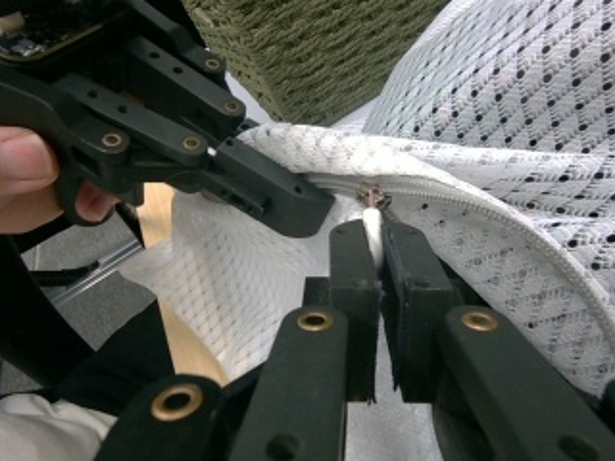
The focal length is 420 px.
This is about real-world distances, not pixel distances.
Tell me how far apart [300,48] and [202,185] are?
0.167m

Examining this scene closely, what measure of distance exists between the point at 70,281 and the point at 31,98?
148.0 centimetres

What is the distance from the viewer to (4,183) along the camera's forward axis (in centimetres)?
14.2

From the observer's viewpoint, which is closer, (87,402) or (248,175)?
(248,175)

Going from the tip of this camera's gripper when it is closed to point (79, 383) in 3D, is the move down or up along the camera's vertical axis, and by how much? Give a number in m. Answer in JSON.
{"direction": "down", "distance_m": 0.118}

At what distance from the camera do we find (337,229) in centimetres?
10.7

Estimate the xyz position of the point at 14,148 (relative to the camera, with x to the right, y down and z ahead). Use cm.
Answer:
(-8.9, -2.5, 13.2)

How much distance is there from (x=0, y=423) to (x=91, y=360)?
0.451ft

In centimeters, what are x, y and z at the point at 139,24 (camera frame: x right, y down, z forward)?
(-6.2, -7.6, 15.8)

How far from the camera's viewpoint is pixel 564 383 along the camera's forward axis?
2.10 inches

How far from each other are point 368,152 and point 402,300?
0.070 m

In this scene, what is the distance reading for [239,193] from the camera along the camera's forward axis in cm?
13.8

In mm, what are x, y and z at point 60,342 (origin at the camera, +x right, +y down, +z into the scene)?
(-261, 119, 458)

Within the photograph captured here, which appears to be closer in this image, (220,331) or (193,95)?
(193,95)

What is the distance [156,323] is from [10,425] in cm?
13.4

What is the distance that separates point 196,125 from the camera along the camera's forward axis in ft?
0.513

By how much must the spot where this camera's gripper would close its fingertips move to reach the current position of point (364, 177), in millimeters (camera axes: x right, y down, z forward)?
(1, -25, 22)

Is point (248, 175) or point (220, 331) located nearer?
point (248, 175)

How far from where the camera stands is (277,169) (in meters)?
0.142

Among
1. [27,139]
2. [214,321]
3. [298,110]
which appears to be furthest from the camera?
[298,110]

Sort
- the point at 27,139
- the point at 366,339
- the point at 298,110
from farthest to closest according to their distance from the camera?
the point at 298,110 > the point at 27,139 > the point at 366,339

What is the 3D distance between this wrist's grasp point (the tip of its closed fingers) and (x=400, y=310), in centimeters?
3.3

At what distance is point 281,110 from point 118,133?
0.565ft

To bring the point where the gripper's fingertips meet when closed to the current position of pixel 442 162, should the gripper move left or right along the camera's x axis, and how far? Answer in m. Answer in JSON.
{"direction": "right", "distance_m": 0.033}

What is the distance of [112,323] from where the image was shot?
4.147 feet

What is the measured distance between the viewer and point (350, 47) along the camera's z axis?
0.926 feet

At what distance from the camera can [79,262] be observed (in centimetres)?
148.0
